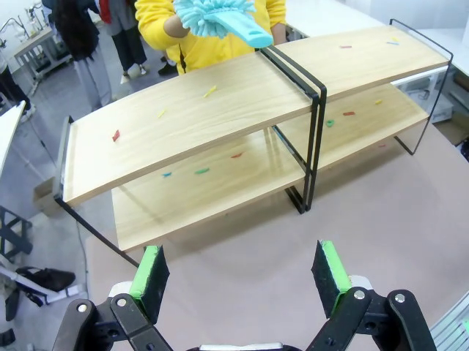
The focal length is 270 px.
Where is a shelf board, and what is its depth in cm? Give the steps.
Position in the image: (155, 205)
Endpoints: (116, 221), (289, 152)
Size in pixels = sqrt((289 - 116)^2 + (221 - 152)^2) = 186 px
Physical size ≈ 39.0 cm
Depth = focal length * physical size / size in pixels = 270 * 39.0 / 186 = 56.6 cm
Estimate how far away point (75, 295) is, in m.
1.40
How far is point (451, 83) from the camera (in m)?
1.97
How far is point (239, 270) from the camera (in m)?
0.58
